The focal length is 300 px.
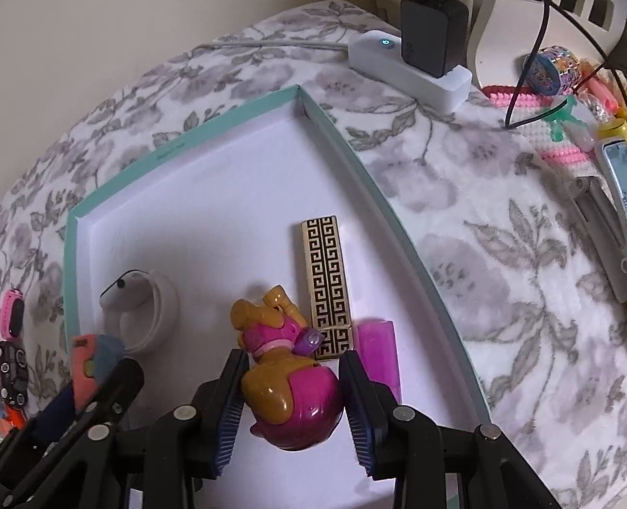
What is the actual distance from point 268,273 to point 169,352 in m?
0.08

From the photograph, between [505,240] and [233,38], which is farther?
[233,38]

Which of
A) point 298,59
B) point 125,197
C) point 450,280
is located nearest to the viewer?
point 450,280

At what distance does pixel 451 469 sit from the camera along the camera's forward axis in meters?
0.06

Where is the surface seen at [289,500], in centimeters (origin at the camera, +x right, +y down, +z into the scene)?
(-1.1, 13.9, 12.6)

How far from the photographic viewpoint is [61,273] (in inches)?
8.41

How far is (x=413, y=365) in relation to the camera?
14.9 cm

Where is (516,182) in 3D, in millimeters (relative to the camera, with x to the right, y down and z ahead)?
(157, -59, 186)

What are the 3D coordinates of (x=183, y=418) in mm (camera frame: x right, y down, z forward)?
(-35, 45, 66)

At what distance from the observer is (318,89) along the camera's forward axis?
0.807 ft

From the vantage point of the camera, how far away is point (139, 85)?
315mm

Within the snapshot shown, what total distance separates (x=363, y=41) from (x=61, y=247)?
0.36 metres

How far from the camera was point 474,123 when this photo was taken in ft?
0.69

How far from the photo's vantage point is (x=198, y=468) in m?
0.06

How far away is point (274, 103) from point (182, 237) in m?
0.13

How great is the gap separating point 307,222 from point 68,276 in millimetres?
193

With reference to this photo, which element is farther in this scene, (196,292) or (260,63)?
(260,63)

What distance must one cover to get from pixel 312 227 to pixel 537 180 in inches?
7.43

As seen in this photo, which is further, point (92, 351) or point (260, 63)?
point (260, 63)

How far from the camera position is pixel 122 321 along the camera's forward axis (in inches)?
7.15

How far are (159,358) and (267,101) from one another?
20.5cm

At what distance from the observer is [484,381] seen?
5.54 inches

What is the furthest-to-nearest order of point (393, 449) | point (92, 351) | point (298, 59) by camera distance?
point (298, 59), point (92, 351), point (393, 449)
